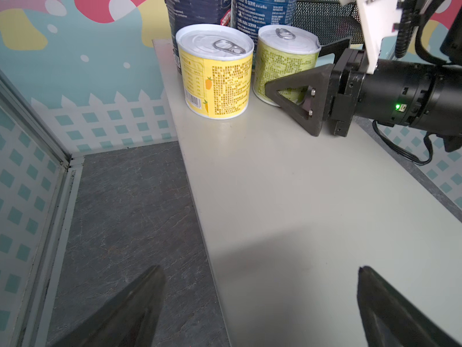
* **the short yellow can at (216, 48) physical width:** 2.7 in
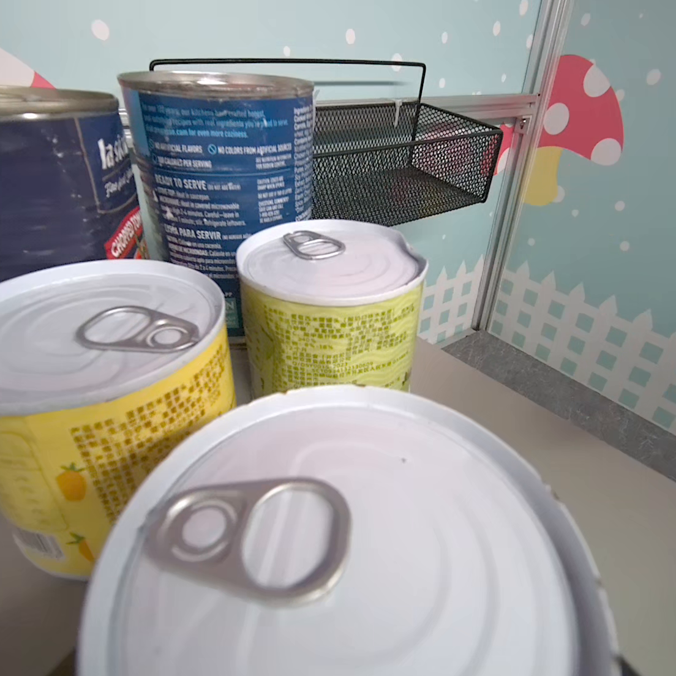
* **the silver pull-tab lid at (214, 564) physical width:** 0.7 in
